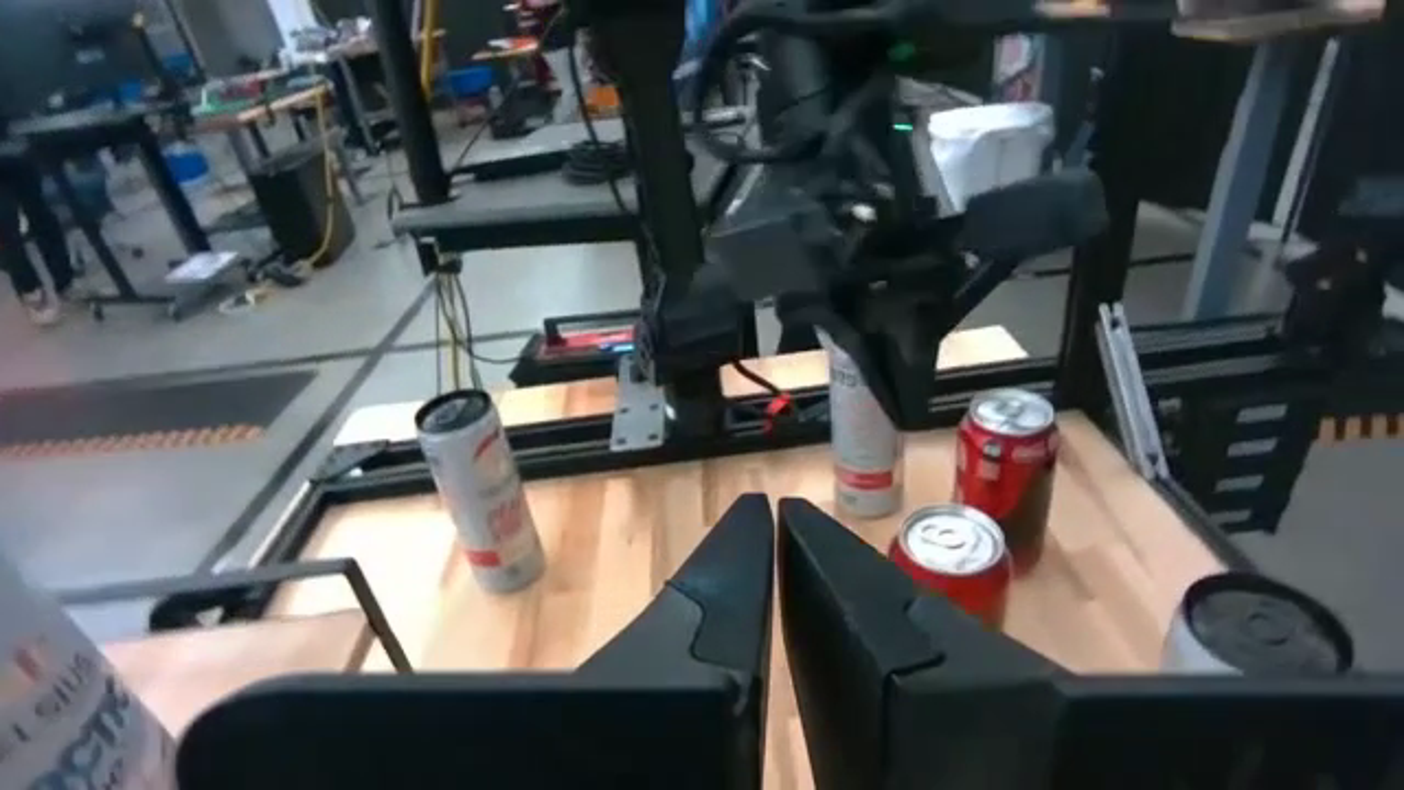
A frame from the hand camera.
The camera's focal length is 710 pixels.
Scanning the photo bottom row first and moving up, which gets encountered earlier, the red can @ (1005,439) or the tall white can @ (84,738)?
[A] the tall white can
[B] the red can

A

From which side should air be blown at the lid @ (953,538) to move it toward the photo's middle, right or left?
[A] right
[B] left

A

Tapping the red can @ (1005,439) on its left edge sends it which way, away from the centre or toward the centre of the image?
[A] toward the centre
[B] away from the centre

B

If the photo were flipped upside down, which of the tall white can @ (84,738) or the red can @ (1005,439) would end up nearer the top edge?
[A] the red can
[B] the tall white can

B

A person stands opposite the camera, facing it. Is 'reach left from the lid' the right advice for getting the tall white can @ (84,738)?
[A] yes
[B] no

B

Suppose a depth-based mist overlay is applied to the picture. Which of the red can @ (1005,439) or the tall white can @ (84,738) would be hidden more by the mist?
[A] the red can
[B] the tall white can

A

